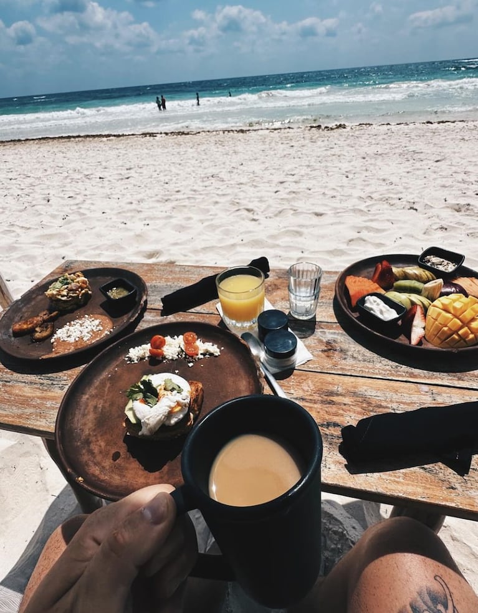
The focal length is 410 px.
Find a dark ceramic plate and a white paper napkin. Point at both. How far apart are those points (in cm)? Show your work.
Dark ceramic plate: pixel (107, 402), depth: about 50.1 cm
White paper napkin: pixel (300, 345), depth: about 55.6 cm
Gap in the image plane: about 25.1 cm
Depth gap = 55.6 - 50.1 = 5.5 cm
Total distance = sqrt(gap in the image plane^2 + depth gap^2) = sqrt(25.1^2 + 5.5^2) = 25.7 cm
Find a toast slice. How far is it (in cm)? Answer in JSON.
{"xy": [180, 424], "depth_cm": 44.6}
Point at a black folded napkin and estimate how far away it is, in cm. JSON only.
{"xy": [201, 291], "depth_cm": 66.0}
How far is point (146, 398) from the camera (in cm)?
45.3
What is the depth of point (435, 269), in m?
0.623
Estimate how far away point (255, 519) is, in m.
0.247
